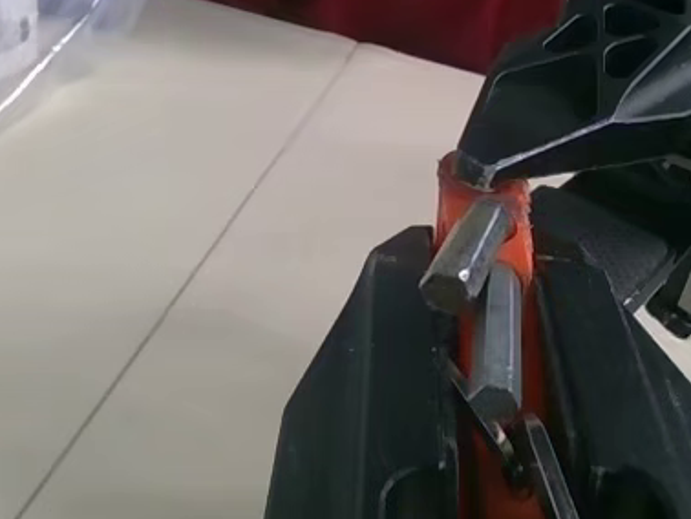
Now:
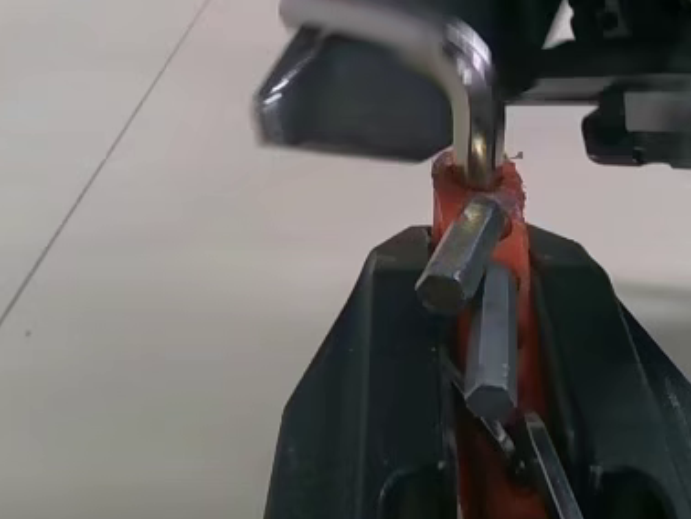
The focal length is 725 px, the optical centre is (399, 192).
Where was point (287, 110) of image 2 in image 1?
moved
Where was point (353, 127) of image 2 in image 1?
moved
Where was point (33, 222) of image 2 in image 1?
[138, 307]
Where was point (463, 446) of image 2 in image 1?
on the gripper
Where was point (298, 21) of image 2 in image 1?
moved
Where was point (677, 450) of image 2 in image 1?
on the gripper
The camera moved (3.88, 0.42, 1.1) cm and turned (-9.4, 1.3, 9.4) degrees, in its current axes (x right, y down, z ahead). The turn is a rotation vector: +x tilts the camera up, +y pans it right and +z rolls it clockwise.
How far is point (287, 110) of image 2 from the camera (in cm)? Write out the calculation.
In image 1: it moved, so can't triangulate
Estimated depth ~ 8.6 cm
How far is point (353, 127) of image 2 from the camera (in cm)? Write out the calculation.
In image 1: it moved, so can't triangulate
Estimated depth ~ 9.6 cm
